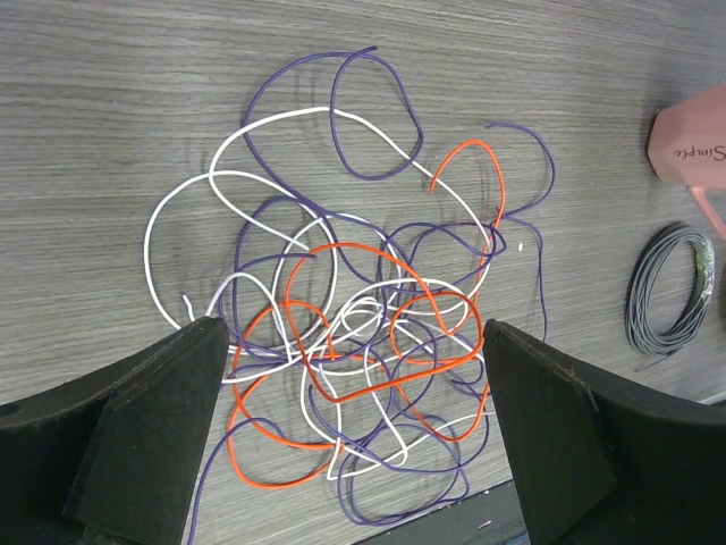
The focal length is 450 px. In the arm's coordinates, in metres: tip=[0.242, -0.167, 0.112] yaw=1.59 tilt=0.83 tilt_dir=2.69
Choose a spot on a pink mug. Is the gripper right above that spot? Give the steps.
Pink mug: pixel (686, 148)
Spot straight below the gripper: (273, 283)
Gap right in the image ≈ 0.298 m
Gap up in the image ≈ 0.082 m
Image right, in the arm's axes = (cos(yaw), sin(yaw)) = (cos(1.59), sin(1.59)) = (-0.019, 1.000)
Image up, in the arm's axes = (-sin(yaw), cos(yaw)) = (-1.000, -0.019)
Move = gap right × image right + gap up × image up = 0.298 × (-0.019, 1.000) + 0.082 × (-1.000, -0.019) = (-0.088, 0.296) m
Target = tip + move = (0.242, -0.167) + (-0.088, 0.296) = (0.154, 0.129) m
Distance to move = √((-0.088)² + 0.296²) = 0.309 m
Lined up (within 0.02 m)? 0.309 ≥ 0.02, so no
